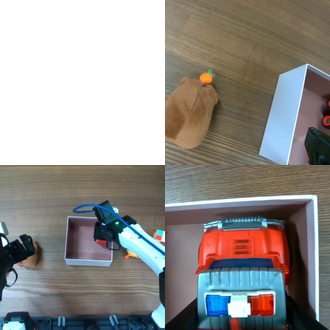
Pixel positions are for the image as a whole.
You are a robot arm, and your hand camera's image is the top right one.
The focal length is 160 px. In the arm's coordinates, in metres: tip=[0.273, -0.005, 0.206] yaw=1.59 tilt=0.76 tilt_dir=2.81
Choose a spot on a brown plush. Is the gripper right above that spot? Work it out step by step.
Brown plush: at (185, 113)
Going straight down, the gripper lands at: (200, 125)
Offset right in the picture ≈ -0.022 m
Offset up in the picture ≈ 0.016 m
Picture right, in the arm's axes = (cos(yaw), sin(yaw)) = (cos(1.59), sin(1.59)) = (-0.019, 1.000)
Picture up, in the arm's axes = (-sin(yaw), cos(yaw)) = (-1.000, -0.019)
Move = offset right * picture right + offset up * picture up = -0.022 * (-0.019, 1.000) + 0.016 * (-1.000, -0.019) = (-0.016, -0.022) m
New position = tip + move = (0.273, -0.005) + (-0.016, -0.022) = (0.257, -0.027) m
Length of the move = sqrt((-0.016)^2 + (-0.022)^2) = 0.027 m
Lined up (within 0.02 m)? 0.027 >= 0.02, so no
